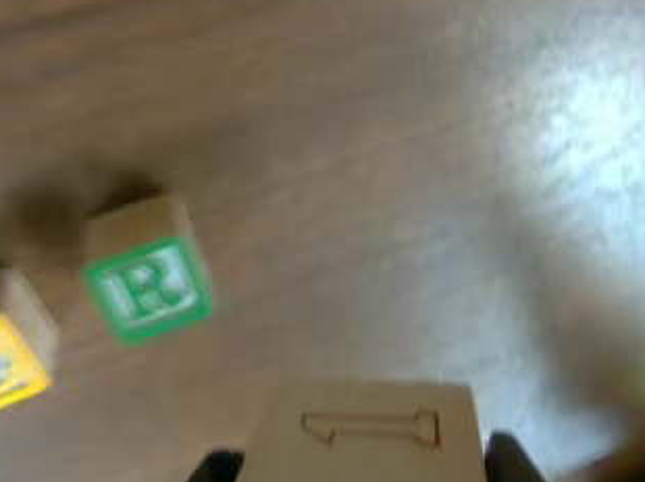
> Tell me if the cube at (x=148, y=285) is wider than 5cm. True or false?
false
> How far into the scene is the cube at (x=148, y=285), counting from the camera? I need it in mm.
195
